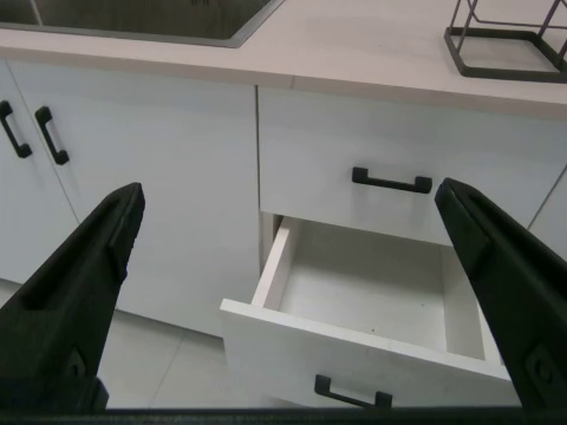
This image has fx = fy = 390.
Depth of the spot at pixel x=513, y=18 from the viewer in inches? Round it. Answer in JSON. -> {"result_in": 26}
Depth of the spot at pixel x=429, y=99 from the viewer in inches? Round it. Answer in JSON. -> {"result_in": 17}
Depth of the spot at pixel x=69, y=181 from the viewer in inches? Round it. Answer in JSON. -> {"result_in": 26}
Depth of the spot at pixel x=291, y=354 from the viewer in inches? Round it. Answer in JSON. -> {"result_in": 19}
